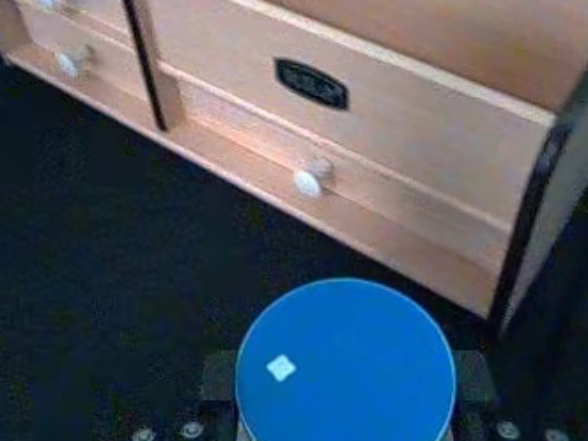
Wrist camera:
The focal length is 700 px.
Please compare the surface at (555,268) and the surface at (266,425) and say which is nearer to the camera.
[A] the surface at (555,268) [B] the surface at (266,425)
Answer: [B]
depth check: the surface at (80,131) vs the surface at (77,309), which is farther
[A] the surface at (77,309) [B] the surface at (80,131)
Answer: [B]
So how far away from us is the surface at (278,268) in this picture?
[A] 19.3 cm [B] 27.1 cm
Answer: [B]
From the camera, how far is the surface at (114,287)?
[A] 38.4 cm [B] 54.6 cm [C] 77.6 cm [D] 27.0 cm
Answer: [D]
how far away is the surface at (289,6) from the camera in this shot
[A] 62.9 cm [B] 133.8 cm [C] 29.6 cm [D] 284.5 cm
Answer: [C]
